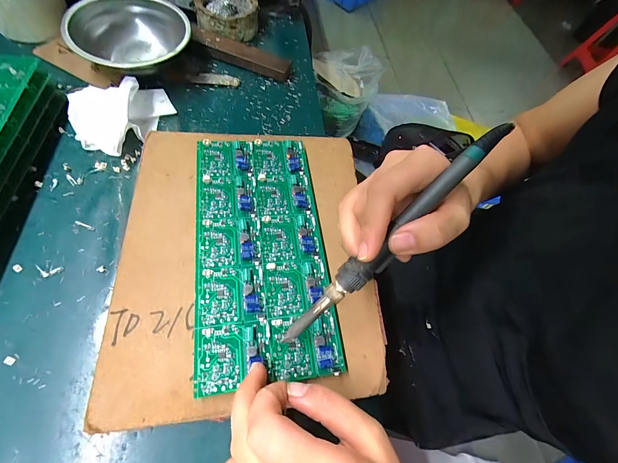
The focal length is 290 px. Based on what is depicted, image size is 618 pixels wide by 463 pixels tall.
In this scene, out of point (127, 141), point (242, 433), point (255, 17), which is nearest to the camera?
point (242, 433)

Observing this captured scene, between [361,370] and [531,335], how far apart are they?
14.7 centimetres

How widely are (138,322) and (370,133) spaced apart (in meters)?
0.80

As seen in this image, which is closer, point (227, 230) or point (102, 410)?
point (102, 410)

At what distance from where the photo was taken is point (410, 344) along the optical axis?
422 millimetres

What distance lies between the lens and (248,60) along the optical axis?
0.38 meters

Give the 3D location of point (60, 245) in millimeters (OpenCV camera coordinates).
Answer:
(-213, 12, 246)

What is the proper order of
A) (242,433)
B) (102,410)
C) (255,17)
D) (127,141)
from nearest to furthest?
(242,433) → (102,410) → (127,141) → (255,17)

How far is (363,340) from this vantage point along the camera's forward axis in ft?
0.77

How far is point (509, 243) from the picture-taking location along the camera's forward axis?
258 millimetres

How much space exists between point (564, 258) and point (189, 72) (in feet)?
1.44

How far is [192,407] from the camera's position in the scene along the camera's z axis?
19.7 centimetres

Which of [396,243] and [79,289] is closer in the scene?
[396,243]

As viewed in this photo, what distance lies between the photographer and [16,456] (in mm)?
185

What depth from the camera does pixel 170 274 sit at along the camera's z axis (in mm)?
234

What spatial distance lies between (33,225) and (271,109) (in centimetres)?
26.8

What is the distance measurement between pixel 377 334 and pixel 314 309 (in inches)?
3.08

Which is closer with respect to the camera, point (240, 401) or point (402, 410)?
point (240, 401)

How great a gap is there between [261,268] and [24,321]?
0.18m

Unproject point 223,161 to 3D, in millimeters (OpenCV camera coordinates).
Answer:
(-83, -69, 281)

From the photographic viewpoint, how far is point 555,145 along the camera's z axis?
263mm

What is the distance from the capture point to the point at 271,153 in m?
0.29

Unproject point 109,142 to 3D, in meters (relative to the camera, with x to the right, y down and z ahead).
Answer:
(-0.201, -0.090, 0.290)
